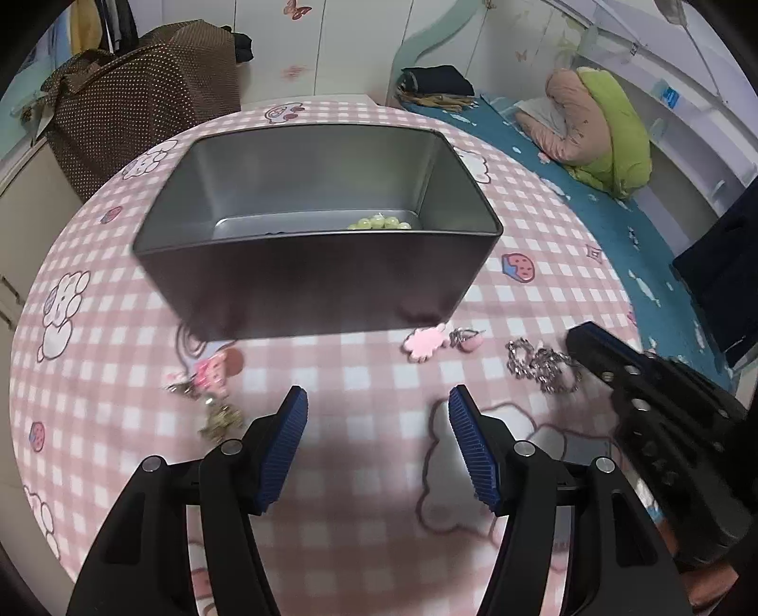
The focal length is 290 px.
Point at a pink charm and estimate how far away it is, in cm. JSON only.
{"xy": [425, 340], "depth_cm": 14.7}
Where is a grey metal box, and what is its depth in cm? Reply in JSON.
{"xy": [246, 242], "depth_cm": 8.9}
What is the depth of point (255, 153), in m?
0.14
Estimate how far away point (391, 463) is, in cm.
12.0
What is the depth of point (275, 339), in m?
0.14
